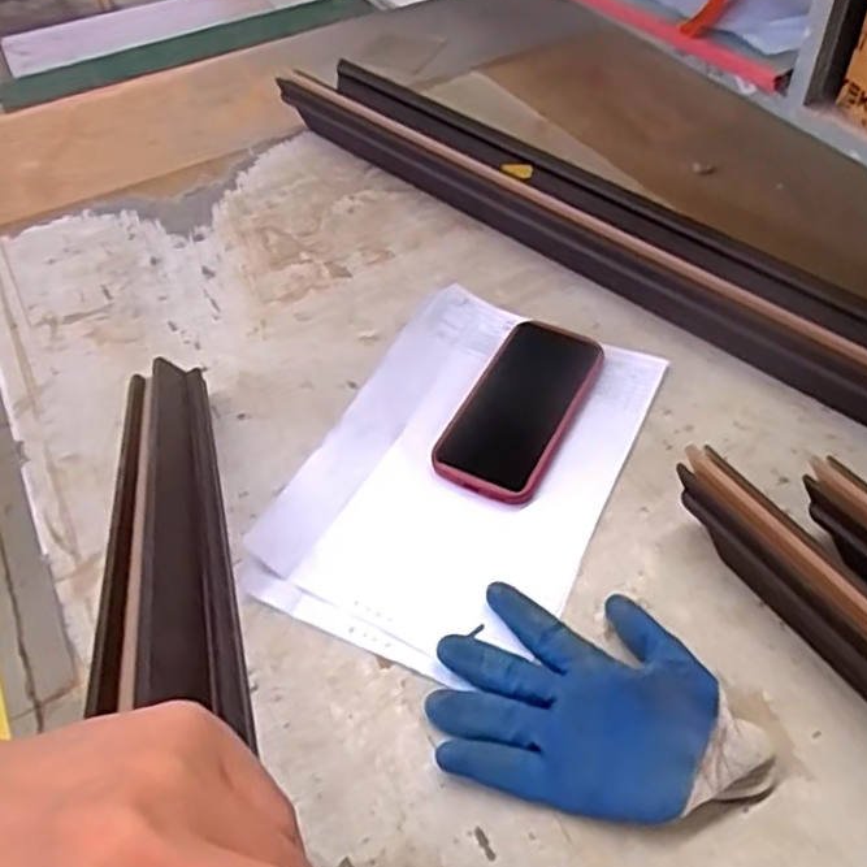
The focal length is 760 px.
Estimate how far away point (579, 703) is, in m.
0.41
